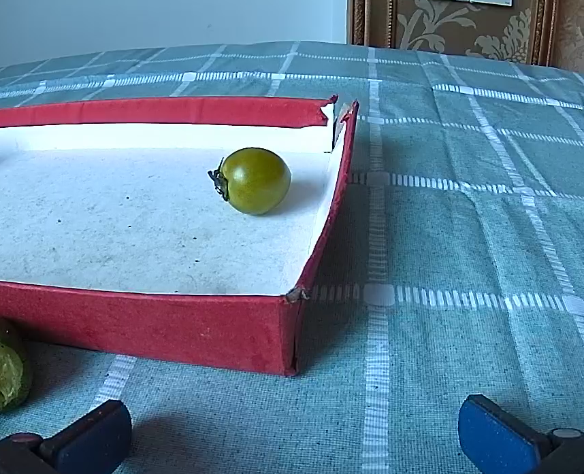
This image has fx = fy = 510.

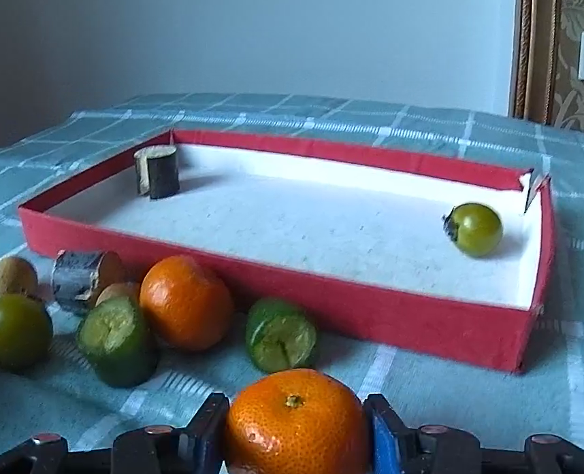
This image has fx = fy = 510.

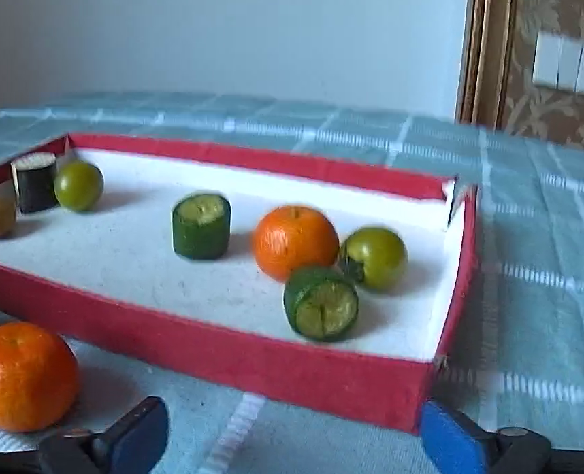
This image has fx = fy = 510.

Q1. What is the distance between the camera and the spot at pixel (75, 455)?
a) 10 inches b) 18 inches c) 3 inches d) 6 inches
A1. c

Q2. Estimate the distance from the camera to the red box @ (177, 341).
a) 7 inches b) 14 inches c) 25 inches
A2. a

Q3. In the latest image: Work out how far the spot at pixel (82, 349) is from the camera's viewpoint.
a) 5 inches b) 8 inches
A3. b

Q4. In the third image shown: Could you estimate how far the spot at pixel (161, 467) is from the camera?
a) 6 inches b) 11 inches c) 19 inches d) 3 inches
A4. a

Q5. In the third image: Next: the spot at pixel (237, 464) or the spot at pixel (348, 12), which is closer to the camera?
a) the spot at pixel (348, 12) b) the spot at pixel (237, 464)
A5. b

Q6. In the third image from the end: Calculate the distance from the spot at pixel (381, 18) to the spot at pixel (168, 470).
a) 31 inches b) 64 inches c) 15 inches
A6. a

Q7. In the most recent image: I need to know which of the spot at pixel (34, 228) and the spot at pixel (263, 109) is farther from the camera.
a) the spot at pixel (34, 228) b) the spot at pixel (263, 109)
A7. b

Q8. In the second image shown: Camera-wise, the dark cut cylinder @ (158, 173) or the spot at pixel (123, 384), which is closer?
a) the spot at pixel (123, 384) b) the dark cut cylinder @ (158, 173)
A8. a

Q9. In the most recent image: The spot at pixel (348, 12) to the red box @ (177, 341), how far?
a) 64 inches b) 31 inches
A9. b

